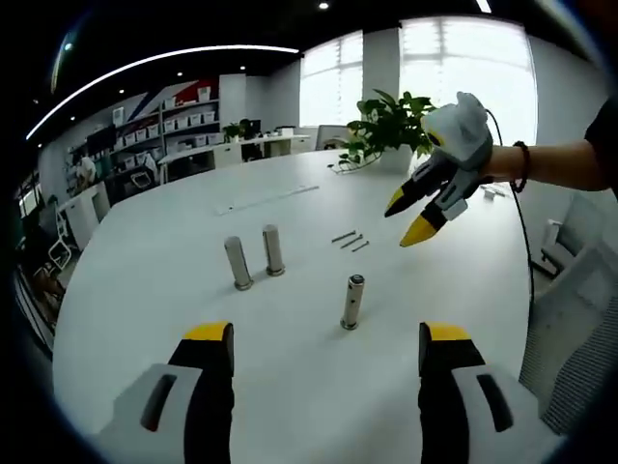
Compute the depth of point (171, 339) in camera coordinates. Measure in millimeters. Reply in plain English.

Roughly 153 mm from the viewpoint.

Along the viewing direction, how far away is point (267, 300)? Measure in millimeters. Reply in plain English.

It's about 219 mm away.

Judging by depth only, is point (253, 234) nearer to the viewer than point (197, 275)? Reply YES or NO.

NO

